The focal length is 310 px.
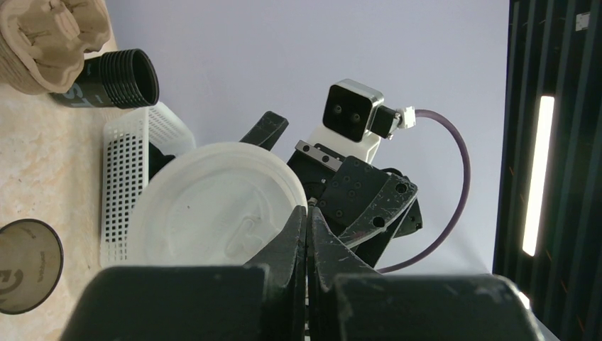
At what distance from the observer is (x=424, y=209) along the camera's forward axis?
0.903m

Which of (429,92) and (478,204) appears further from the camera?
(478,204)

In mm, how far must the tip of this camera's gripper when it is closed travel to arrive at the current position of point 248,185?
41

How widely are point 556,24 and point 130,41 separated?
262.5cm

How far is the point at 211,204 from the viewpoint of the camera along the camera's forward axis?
173 millimetres

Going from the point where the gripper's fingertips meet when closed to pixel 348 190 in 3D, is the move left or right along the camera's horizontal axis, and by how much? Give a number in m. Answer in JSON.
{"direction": "right", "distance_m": 0.033}

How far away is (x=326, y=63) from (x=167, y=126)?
0.408 meters

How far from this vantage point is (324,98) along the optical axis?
79.4 cm

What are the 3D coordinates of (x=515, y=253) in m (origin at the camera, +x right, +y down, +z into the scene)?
(1.677, 0.666, 2.427)

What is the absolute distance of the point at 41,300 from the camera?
0.306 metres

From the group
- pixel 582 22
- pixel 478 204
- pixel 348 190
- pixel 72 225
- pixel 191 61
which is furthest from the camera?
pixel 582 22

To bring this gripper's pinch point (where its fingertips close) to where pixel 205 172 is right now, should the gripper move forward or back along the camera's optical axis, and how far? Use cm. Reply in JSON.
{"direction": "forward", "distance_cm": 2.3}

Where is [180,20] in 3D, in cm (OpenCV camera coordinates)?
(-29.8, -35.5, 72.2)

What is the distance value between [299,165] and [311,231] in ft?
0.543

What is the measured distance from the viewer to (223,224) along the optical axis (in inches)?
6.72

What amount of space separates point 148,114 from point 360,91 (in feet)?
1.654

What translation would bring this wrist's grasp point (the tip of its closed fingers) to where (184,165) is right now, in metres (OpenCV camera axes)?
(-0.068, -0.022, 0.020)

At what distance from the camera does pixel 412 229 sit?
0.311 metres

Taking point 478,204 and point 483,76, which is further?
point 478,204

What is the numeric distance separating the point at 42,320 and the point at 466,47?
0.990 metres

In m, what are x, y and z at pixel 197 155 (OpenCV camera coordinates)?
(-0.060, -0.008, 0.170)

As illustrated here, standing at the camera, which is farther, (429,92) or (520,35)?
(520,35)

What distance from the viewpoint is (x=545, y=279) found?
2184 millimetres

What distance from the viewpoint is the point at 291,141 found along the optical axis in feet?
2.704

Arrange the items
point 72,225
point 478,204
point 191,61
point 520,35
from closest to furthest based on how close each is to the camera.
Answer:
point 72,225 → point 191,61 → point 478,204 → point 520,35

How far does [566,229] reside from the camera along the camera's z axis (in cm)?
199.3

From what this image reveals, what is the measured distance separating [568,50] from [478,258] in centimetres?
189.7
